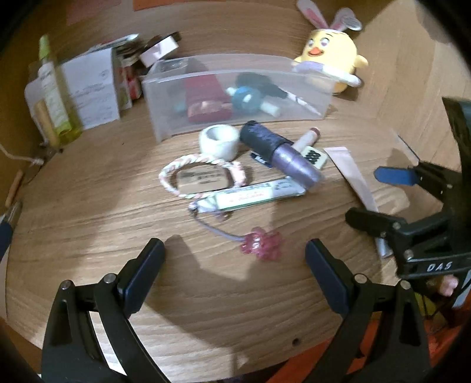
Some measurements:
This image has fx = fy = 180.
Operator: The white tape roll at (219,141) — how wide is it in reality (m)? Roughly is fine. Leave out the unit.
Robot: 0.04
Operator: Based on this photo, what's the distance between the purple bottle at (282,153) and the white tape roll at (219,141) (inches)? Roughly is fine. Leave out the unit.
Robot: 2
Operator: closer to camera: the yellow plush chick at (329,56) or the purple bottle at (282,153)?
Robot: purple bottle
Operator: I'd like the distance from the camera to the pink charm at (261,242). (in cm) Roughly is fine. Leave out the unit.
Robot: 12
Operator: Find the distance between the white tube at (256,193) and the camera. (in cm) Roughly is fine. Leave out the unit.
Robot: 14
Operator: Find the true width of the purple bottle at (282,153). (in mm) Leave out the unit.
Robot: 24
